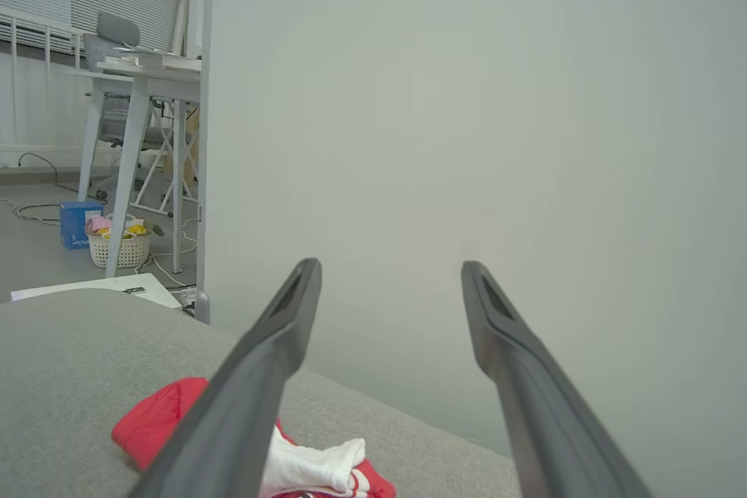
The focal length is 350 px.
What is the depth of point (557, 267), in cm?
48.4
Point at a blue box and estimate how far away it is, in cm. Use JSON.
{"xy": [76, 210], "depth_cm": 151.5}
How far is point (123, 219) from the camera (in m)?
1.16
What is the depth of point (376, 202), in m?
0.60
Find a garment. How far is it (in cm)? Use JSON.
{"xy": [307, 473], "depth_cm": 22.6}
